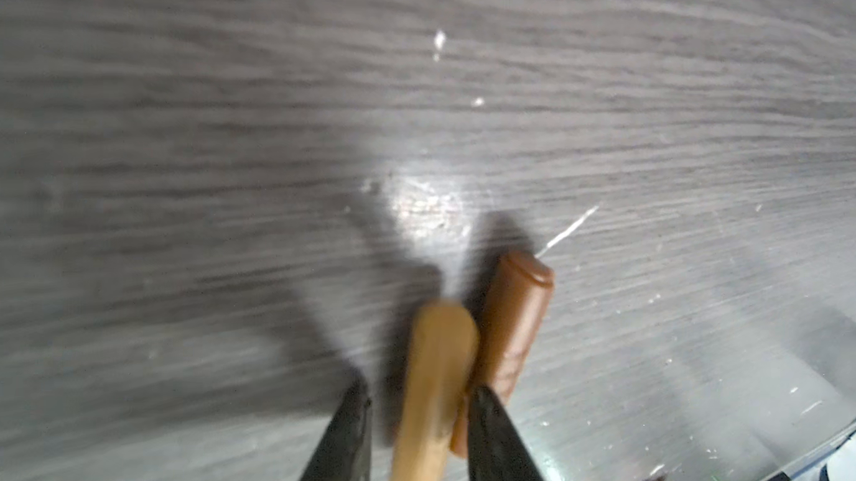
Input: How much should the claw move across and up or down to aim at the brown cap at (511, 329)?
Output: Right by 0.8 inches / up by 0.8 inches.
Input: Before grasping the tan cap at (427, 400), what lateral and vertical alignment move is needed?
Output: Right by 0.1 inches / up by 0.3 inches.
